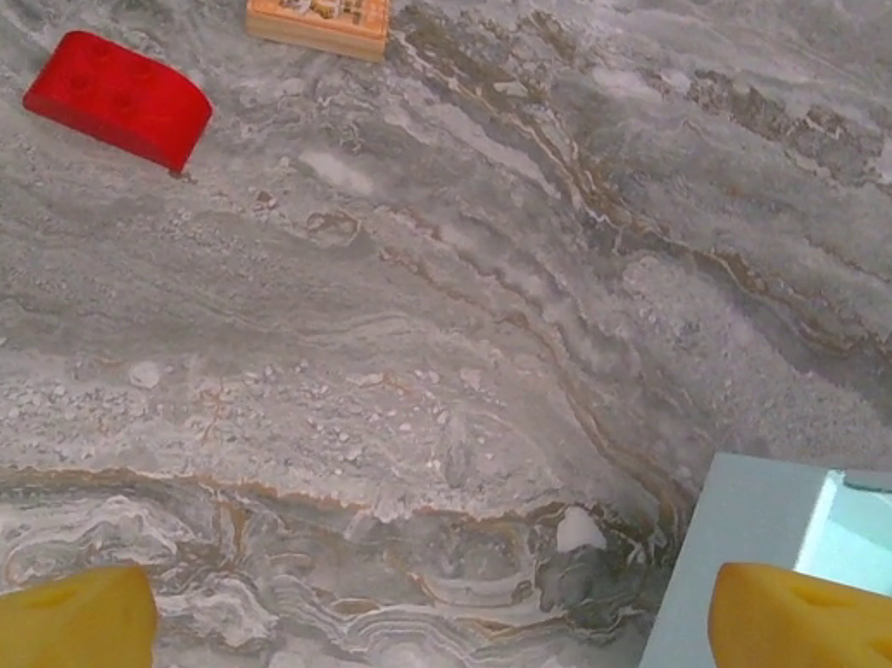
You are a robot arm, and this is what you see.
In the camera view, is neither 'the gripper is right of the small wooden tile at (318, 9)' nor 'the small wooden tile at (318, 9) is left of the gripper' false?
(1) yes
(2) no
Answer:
(1) yes
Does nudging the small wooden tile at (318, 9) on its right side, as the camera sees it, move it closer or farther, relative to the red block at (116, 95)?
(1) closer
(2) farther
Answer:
(1) closer
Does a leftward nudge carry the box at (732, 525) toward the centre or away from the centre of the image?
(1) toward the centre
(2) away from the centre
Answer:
(1) toward the centre
